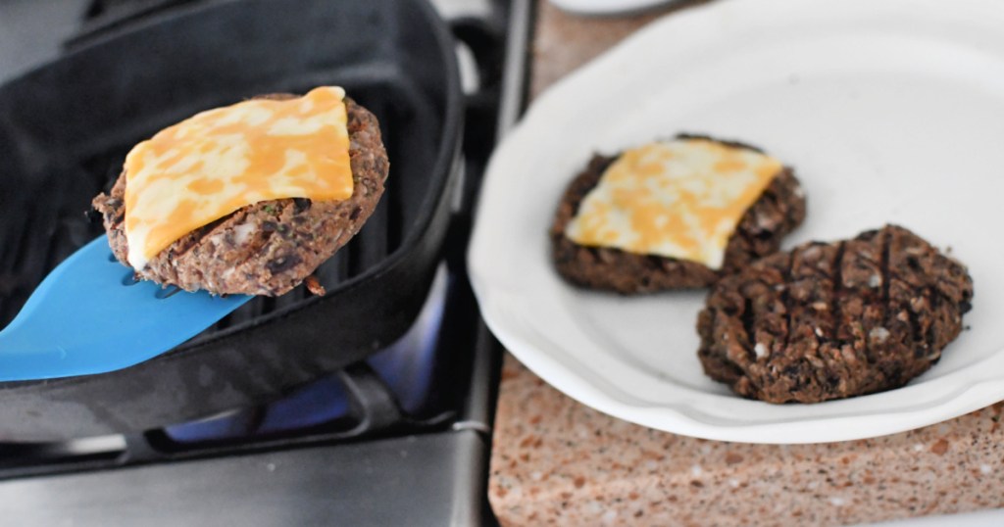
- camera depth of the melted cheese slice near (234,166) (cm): 42.4
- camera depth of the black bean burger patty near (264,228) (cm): 42.0
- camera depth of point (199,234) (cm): 42.1
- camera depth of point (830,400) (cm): 51.1
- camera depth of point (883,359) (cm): 50.7
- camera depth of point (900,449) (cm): 51.0
